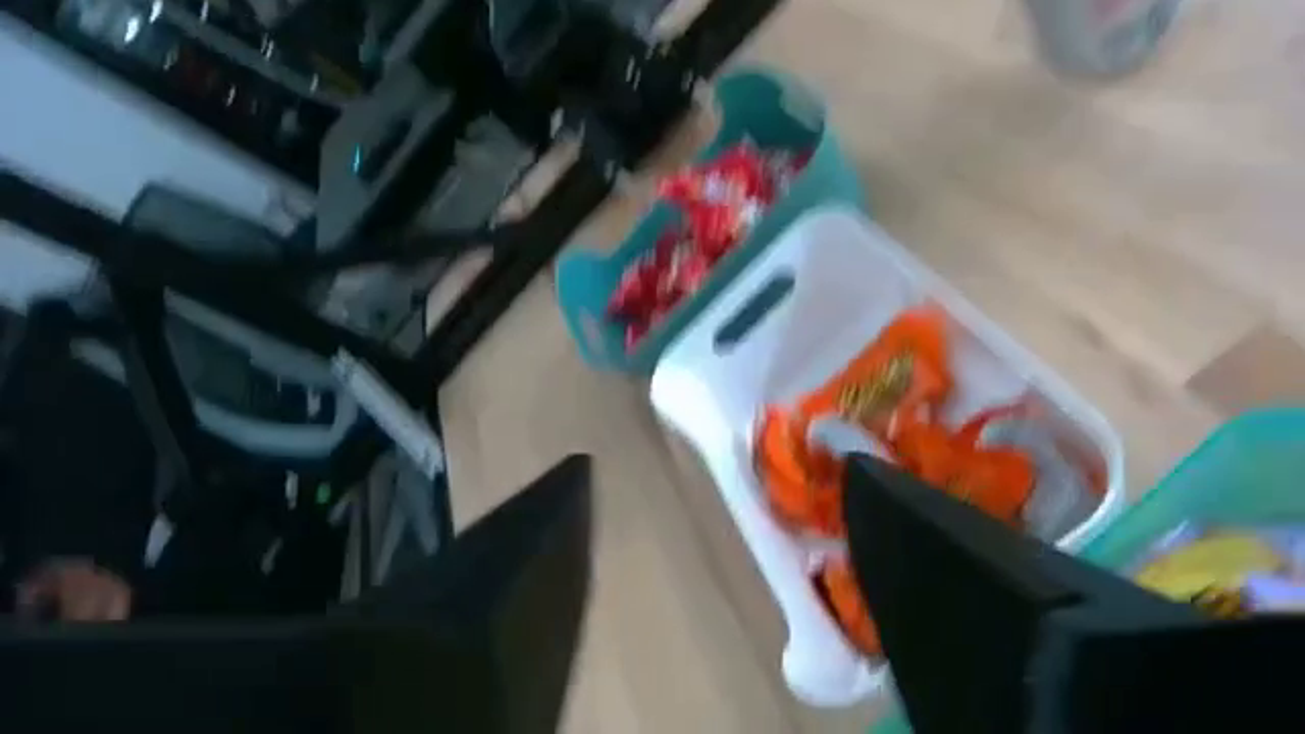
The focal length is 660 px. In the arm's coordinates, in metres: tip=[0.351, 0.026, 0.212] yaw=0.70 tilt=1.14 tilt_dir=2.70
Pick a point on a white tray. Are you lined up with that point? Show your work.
White tray: at (755, 306)
Spot straight below the gripper: (1096, 672)
Gap right in the picture ≈ -0.090 m
Gap up in the picture ≈ 0.185 m
Picture right, in the arm's axes = (cos(yaw), sin(yaw)) = (cos(0.70), sin(0.70)) = (0.765, 0.644)
Picture up, in the arm's axes = (-sin(yaw), cos(yaw)) = (-0.644, 0.765)
Move = gap right × picture right + gap up × picture up = -0.090 × (0.765, 0.644) + 0.185 × (-0.644, 0.765) = (-0.188, 0.084) m
New position = tip + move = (0.351, 0.026) + (-0.188, 0.084) = (0.163, 0.110) m
Distance to move = √((-0.188)² + 0.084²) = 0.206 m
Lined up (within 0.02 m)? 0.206 ≥ 0.02, so no
